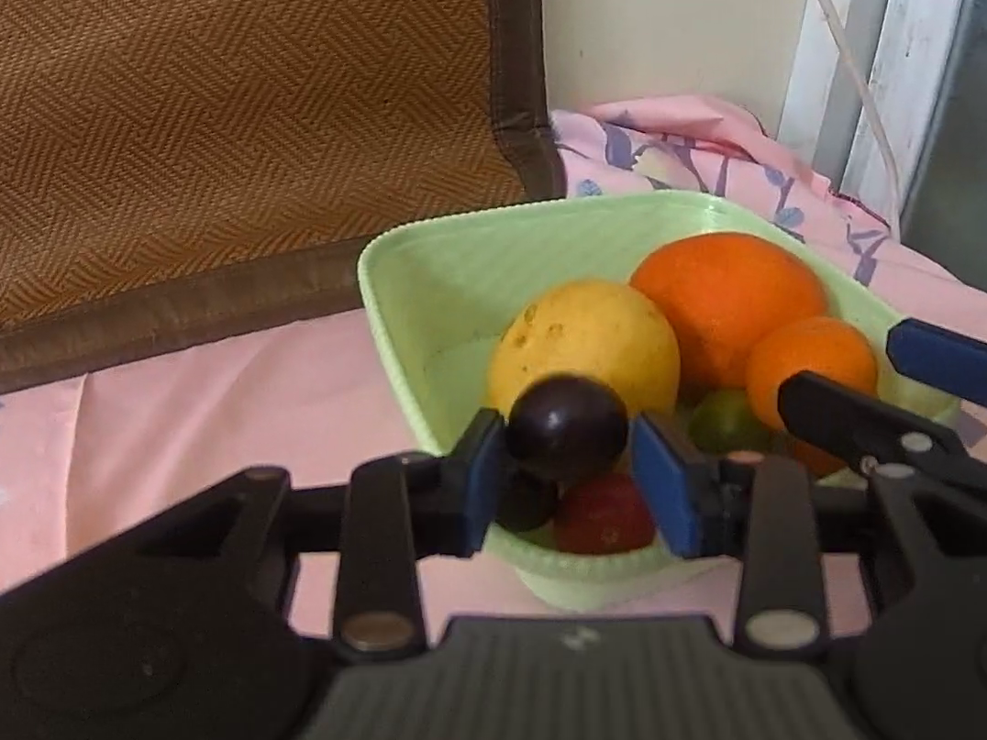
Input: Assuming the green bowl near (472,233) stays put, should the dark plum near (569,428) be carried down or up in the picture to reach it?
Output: up
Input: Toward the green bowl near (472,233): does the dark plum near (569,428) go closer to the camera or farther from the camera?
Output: farther
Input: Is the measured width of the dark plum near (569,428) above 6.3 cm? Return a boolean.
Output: false
